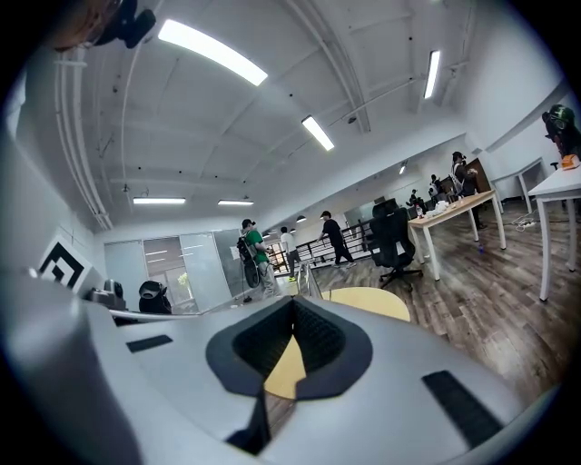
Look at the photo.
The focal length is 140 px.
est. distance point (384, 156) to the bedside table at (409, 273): bedside table not visible
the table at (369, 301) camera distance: 0.5 m
